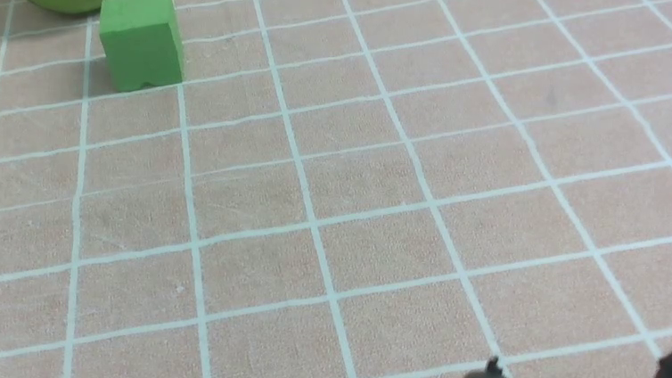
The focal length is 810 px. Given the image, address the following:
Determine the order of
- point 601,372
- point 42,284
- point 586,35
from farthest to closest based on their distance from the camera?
1. point 586,35
2. point 42,284
3. point 601,372

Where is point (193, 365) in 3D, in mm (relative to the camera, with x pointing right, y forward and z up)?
(-48, 267, -60)

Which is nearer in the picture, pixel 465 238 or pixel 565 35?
pixel 465 238

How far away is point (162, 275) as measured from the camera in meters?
0.299

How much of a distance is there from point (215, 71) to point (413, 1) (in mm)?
114

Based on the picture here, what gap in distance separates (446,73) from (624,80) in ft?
0.250

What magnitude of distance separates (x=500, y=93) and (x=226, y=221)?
13.8 centimetres

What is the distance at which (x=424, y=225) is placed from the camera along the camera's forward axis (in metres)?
0.311

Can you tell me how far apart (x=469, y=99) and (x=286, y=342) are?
0.154m

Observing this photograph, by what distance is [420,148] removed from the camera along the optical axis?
34.6 cm

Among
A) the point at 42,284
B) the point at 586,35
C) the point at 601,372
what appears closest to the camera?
the point at 601,372

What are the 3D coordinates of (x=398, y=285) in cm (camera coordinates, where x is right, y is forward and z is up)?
(2.2, 28.9, -3.4)

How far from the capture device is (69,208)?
13.08 inches

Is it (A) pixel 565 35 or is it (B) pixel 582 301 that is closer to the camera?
(B) pixel 582 301

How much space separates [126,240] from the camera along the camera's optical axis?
1.034ft

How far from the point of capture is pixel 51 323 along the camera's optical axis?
285mm

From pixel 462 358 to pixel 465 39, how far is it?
0.193 m

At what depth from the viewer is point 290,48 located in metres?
0.414

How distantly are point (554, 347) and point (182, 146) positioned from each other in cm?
18.1

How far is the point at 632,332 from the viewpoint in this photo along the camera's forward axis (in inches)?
10.58

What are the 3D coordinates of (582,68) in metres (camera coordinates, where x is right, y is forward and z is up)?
(0.110, 0.381, 0.054)

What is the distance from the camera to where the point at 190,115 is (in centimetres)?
37.6

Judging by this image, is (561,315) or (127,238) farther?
(127,238)
